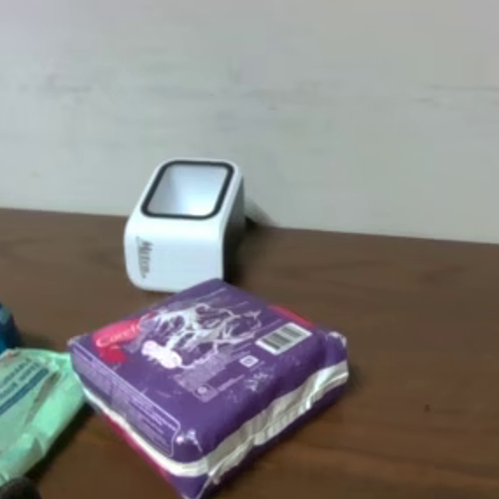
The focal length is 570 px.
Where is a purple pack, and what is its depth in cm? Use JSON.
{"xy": [210, 372], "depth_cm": 30.9}
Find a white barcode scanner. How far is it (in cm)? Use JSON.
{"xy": [184, 228], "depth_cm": 46.9}
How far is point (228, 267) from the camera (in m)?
0.504
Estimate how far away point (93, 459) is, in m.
0.331
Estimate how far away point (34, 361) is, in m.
0.364
